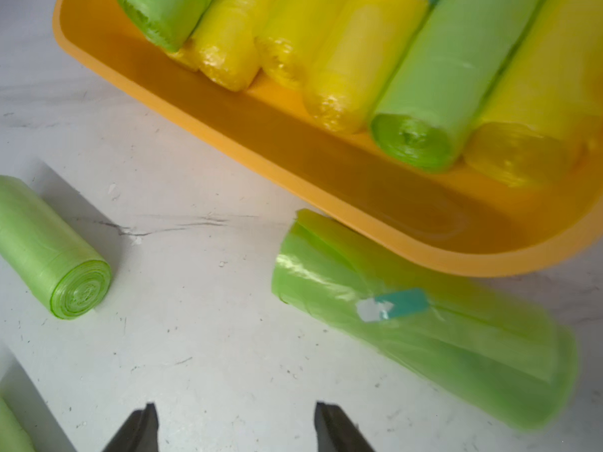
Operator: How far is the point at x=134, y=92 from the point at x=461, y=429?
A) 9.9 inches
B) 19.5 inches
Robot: A
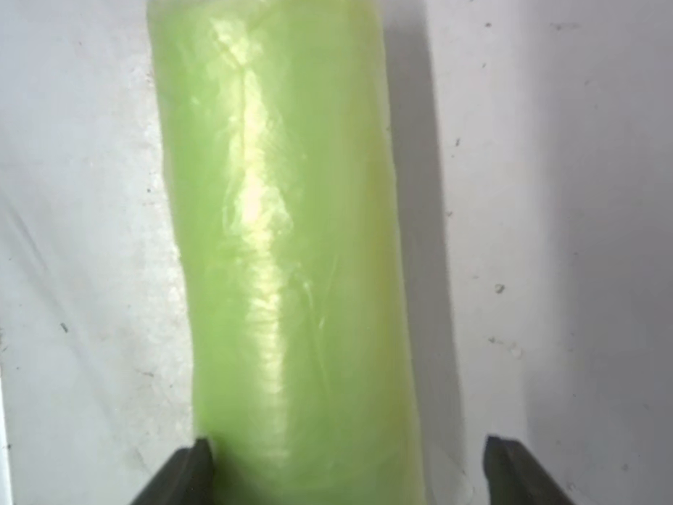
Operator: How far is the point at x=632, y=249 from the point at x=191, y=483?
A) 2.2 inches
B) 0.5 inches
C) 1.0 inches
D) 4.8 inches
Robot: D
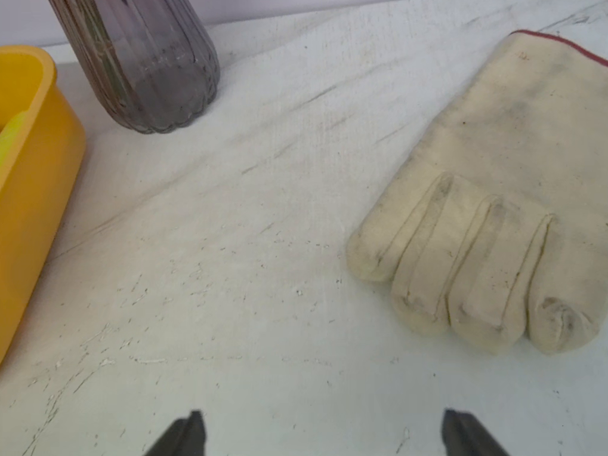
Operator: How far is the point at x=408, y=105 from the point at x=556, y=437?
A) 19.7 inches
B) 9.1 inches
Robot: B
